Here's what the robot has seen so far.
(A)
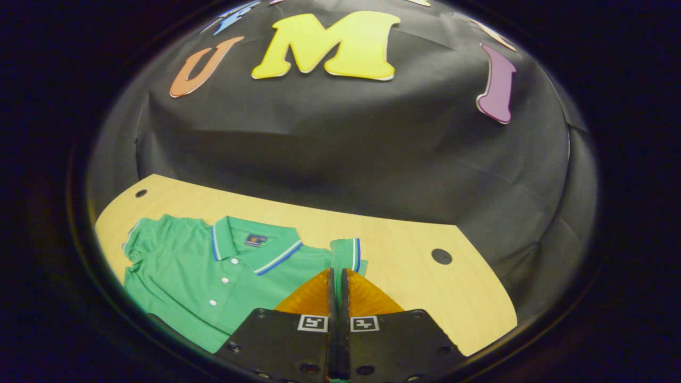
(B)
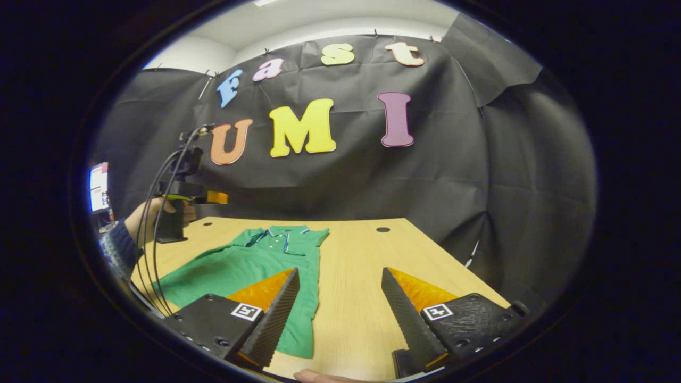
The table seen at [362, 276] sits 35cm from the camera.
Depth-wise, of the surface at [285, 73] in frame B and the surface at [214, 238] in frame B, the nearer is the surface at [214, 238] in frame B.
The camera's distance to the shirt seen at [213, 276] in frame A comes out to 16cm.
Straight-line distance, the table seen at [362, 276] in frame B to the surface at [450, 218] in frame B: 54cm.
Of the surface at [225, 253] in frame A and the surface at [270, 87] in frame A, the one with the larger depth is the surface at [270, 87] in frame A.
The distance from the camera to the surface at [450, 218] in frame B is 64cm.
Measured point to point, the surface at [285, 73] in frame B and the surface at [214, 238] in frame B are 105cm apart.
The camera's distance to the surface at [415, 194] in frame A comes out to 38cm.
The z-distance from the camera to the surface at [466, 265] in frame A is 26cm.
